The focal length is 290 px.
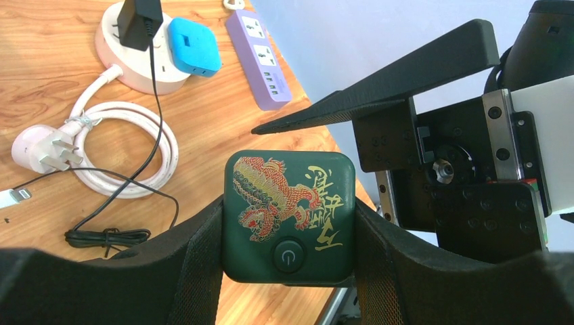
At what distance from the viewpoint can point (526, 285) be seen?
0.135 feet

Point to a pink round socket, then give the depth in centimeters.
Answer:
[146,70], 30.3 centimeters

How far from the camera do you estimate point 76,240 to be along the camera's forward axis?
0.229 metres

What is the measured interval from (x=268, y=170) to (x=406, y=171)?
105mm

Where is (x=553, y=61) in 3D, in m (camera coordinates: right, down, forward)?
(0.143, -0.057, 0.159)

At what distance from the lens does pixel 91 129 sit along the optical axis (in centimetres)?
26.5

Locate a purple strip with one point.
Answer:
(264,61)

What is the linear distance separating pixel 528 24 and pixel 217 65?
0.972ft

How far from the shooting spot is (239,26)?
17.36 inches

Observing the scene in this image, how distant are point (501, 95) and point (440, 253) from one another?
97mm

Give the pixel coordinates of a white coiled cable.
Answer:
[140,191]

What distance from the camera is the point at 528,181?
0.417 feet

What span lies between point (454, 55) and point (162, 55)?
0.986 ft

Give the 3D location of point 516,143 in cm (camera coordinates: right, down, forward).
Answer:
(10.3, -1.0, 13.3)

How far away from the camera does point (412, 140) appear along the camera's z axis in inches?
6.59

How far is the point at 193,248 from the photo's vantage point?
90 millimetres

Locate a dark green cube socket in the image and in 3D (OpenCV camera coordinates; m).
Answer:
(289, 214), at (-0.001, 0.020, 0.118)

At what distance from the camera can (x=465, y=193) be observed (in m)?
0.146

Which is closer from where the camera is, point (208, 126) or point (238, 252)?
point (238, 252)

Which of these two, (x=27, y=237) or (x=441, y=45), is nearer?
(x=441, y=45)

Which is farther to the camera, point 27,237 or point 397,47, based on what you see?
point 397,47
